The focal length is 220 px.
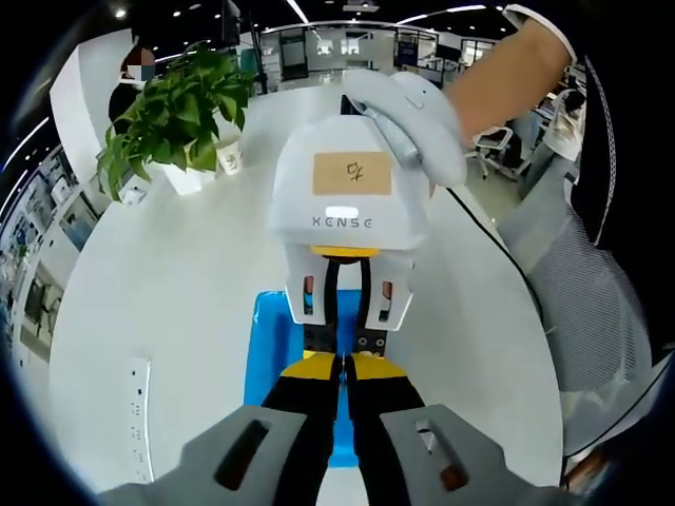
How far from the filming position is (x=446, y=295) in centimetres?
26.4

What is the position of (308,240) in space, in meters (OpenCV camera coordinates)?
(-0.011, -0.005, 0.075)

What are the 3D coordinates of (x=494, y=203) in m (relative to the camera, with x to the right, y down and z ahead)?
(1.246, -0.414, 1.475)

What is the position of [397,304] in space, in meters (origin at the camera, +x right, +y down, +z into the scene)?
(0.036, 0.032, 0.139)

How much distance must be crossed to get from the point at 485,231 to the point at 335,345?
0.333 metres

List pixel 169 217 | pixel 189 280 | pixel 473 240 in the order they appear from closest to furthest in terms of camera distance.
pixel 189 280 → pixel 473 240 → pixel 169 217

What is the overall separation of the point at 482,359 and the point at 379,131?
0.268 meters

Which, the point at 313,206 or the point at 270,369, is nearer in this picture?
the point at 313,206

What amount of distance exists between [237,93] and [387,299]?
43.3 centimetres

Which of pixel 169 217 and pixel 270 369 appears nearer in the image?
pixel 270 369

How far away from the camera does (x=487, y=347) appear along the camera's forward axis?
0.214 m

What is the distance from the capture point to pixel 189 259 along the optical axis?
0.313m

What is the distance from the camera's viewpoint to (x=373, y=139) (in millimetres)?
67

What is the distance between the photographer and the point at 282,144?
0.552 metres

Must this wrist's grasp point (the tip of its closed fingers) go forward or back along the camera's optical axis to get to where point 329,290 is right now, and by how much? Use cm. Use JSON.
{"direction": "forward", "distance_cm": 3.2}

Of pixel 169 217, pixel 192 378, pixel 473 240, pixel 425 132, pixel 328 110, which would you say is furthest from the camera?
pixel 328 110

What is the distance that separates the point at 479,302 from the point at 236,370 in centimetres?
31.7

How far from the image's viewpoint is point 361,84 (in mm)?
65

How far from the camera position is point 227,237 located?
339 mm

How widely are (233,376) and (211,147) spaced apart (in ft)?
1.267

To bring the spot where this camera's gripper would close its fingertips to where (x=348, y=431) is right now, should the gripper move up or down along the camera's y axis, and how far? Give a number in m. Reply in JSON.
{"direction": "down", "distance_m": 0.117}

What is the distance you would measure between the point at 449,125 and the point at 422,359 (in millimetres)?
230

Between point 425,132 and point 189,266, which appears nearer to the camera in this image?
point 425,132

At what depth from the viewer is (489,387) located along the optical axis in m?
0.183

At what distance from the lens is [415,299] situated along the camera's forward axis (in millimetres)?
263

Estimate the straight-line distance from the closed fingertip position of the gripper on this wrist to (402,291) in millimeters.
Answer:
54

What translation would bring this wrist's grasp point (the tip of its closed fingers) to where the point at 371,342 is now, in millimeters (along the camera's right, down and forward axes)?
(17, 1, 28)
